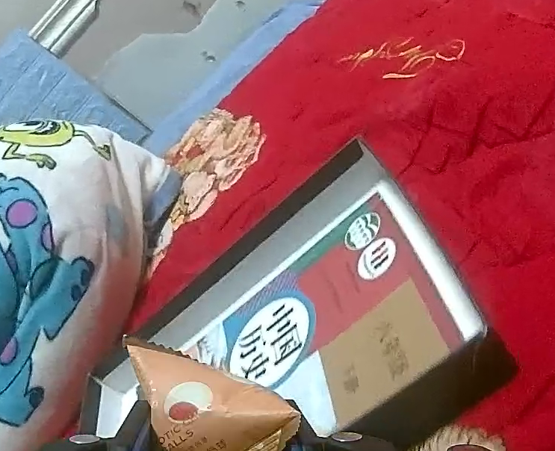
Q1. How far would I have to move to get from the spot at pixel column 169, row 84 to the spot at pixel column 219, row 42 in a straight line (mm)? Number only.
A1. 157

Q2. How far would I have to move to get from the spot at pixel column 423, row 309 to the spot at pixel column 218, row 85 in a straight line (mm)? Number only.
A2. 800

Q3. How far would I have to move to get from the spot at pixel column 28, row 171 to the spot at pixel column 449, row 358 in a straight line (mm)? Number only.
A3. 518

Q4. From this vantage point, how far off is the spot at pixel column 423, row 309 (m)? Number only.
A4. 0.301

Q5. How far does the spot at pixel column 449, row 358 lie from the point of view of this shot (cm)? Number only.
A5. 22.3

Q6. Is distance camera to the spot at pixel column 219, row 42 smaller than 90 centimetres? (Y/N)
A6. N

